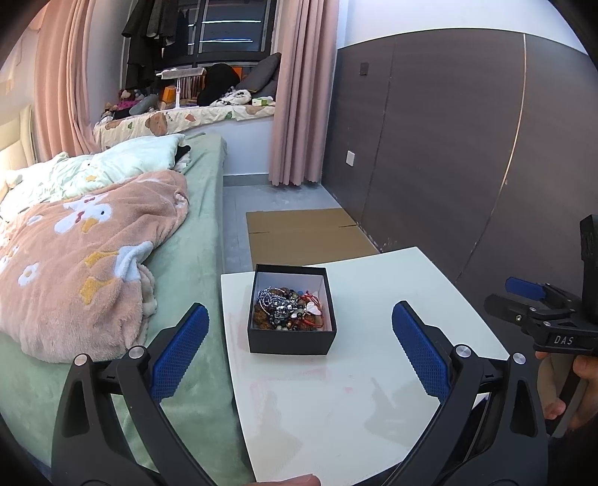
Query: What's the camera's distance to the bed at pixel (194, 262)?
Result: 0.413 meters.
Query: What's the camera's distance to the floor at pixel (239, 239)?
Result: 1.237 meters.
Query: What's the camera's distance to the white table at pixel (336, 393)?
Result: 0.239 meters.
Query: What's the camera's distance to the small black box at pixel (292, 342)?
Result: 0.260 meters.
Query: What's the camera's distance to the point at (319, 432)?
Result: 0.193 meters.
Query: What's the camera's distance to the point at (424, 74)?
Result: 0.710 meters.
